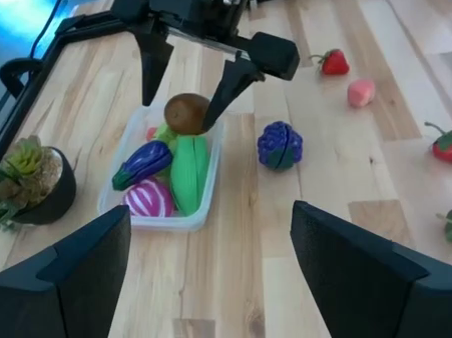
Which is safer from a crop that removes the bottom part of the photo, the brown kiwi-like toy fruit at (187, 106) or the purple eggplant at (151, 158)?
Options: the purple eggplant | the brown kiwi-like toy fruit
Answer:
the brown kiwi-like toy fruit
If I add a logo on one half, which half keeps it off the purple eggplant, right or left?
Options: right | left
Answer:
right
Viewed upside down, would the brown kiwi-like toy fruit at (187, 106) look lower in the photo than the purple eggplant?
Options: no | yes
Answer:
yes
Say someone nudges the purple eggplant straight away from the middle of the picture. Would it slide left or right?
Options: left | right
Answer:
left
